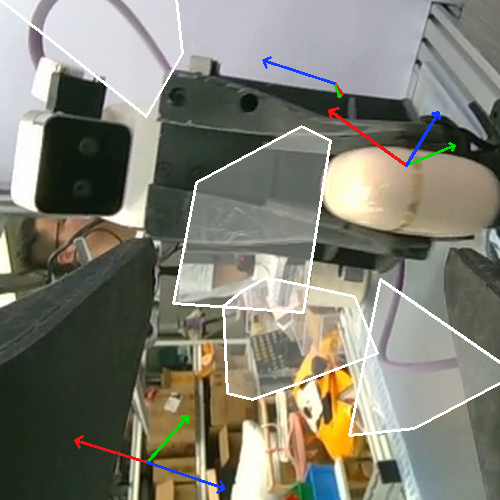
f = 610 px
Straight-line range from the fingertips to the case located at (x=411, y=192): 3.3 centimetres.
